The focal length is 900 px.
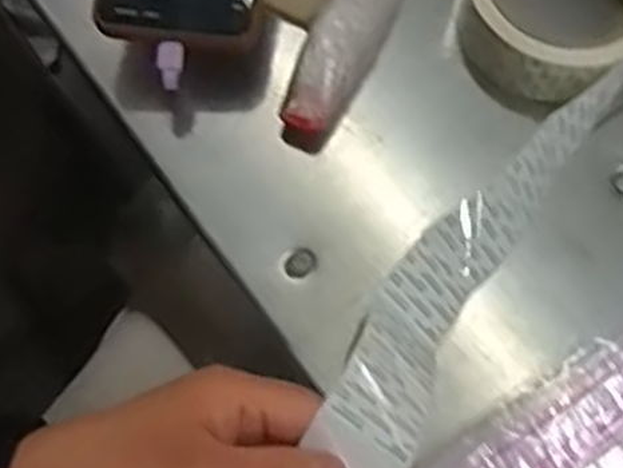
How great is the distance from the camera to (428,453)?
392mm

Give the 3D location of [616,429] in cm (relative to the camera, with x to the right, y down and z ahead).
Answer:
(12.8, 8.2, 37.7)

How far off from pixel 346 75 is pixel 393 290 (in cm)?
11.0

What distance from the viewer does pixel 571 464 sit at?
1.230ft

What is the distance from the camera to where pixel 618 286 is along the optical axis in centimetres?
41.9

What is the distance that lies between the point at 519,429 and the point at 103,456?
0.172 m

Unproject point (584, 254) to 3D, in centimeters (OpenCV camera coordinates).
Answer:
(12.9, 1.0, 42.5)

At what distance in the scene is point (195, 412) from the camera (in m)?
0.317

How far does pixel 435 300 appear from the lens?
396 mm

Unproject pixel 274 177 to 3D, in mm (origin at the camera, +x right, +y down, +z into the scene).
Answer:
(-18, -28, 436)

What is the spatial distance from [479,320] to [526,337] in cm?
2.3

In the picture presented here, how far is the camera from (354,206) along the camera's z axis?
43.0 cm

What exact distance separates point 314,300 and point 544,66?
150 mm

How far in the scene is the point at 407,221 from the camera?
1.400 feet

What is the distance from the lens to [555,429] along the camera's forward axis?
376 millimetres

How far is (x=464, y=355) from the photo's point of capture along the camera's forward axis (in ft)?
1.344
